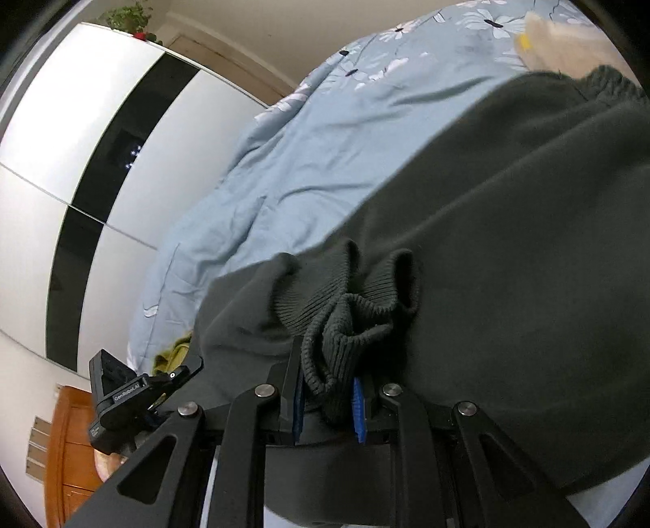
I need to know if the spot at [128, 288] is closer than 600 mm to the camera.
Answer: nope
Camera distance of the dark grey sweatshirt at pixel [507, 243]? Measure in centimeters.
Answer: Around 9.4 cm.
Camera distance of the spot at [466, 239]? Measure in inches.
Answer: I'd estimate 4.2 in.
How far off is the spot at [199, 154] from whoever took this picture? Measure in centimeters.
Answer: Maybe 109.2 cm.
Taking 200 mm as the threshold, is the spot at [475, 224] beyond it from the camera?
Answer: nope
